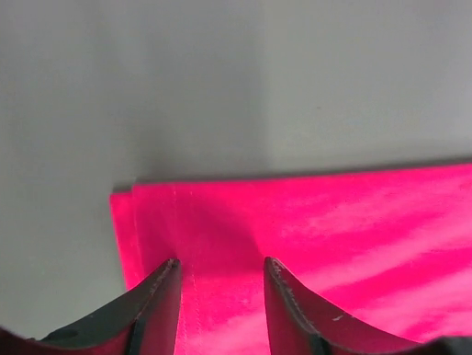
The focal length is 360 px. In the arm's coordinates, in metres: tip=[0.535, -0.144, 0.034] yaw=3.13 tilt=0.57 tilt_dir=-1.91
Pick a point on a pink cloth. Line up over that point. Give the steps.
Pink cloth: pixel (404, 247)
Where the gripper would land: (219, 264)
Error right in the picture ≈ 0.087 m
Error up in the picture ≈ 0.000 m
Picture right, in the arm's axes = (cos(yaw), sin(yaw)) = (cos(3.13), sin(3.13)) = (-1.000, 0.012)
Picture up, in the arm's axes = (-sin(yaw), cos(yaw)) = (-0.012, -1.000)
Move = error right · picture right + error up · picture up = 0.087 · (-1.000, 0.012) + 0.000 · (-0.012, -1.000) = (-0.087, 0.001) m
Goal = tip + move = (0.535, -0.144) + (-0.087, 0.001) = (0.448, -0.143) m
Length of the move = √((-0.087)² + 0.001²) = 0.087 m
Lined up to begin with (within 0.02 m)? 0.087 ≥ 0.02, so no
